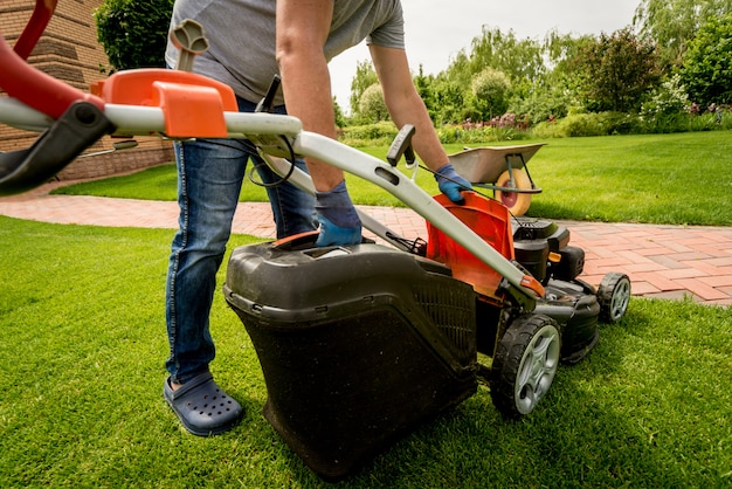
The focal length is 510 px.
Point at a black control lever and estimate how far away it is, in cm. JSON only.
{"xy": [402, 146], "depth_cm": 122.2}
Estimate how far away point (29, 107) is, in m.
0.843
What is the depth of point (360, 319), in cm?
124.3
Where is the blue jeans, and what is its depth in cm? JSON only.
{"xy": [212, 235], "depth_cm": 163.8}
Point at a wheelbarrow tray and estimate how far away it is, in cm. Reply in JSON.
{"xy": [491, 160], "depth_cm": 354.4}
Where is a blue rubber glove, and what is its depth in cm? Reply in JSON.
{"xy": [337, 218], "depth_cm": 132.0}
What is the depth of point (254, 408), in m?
1.862
